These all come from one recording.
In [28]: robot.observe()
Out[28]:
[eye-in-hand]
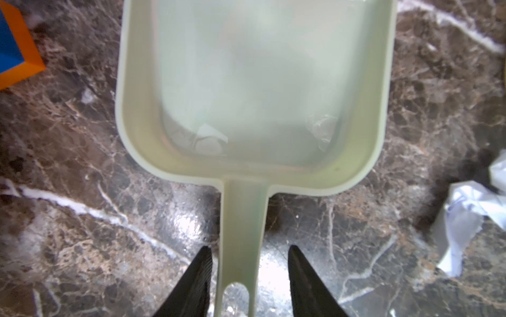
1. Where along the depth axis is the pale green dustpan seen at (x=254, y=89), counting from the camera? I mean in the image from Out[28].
100 millimetres
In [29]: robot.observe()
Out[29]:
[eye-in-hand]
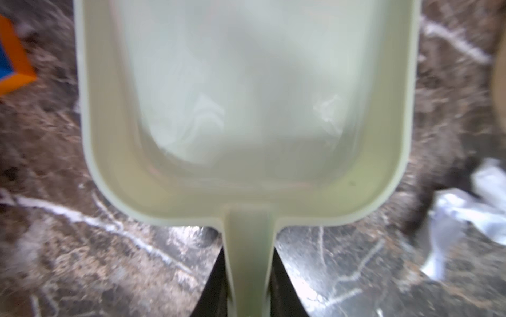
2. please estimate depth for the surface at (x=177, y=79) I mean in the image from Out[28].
97 millimetres
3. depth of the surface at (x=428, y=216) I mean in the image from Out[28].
113 millimetres
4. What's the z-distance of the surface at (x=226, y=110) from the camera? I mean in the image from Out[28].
100 millimetres
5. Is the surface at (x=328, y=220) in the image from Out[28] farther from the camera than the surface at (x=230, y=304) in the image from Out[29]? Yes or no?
yes
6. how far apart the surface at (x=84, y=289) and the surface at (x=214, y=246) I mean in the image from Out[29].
85 millimetres
